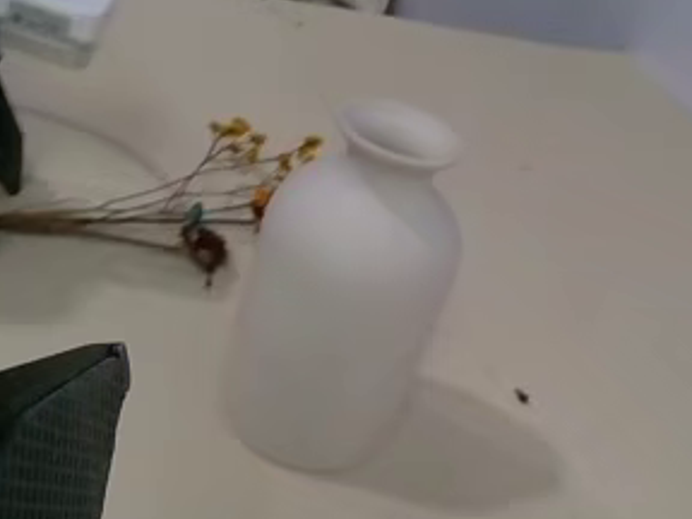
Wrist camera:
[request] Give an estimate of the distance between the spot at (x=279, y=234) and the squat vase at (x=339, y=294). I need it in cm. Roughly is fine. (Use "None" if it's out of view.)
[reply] 3 cm or so.
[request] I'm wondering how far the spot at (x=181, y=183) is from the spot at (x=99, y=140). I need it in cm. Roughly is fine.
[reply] It's about 5 cm.
